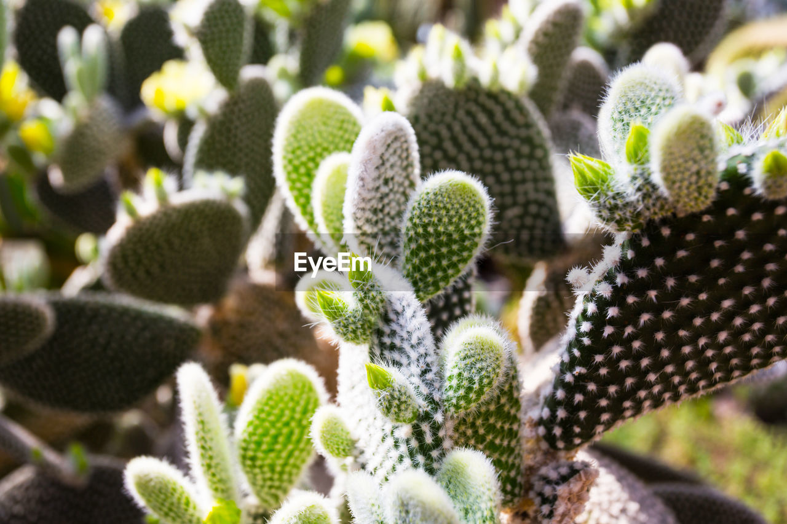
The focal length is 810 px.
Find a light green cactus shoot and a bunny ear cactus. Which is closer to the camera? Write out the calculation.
Light green cactus shoot: at (311, 144), depth: about 38.5 cm
Bunny ear cactus: at (486, 134), depth: about 46.2 cm
Comparison: 38.5 < 46.2
Closer to the camera: light green cactus shoot
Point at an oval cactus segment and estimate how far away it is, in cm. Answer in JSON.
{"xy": [380, 185], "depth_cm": 34.1}
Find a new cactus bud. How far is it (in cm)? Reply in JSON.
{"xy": [277, 428], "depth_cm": 35.9}
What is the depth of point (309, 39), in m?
0.571
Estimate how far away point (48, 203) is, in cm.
65.1
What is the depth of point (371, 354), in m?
0.329
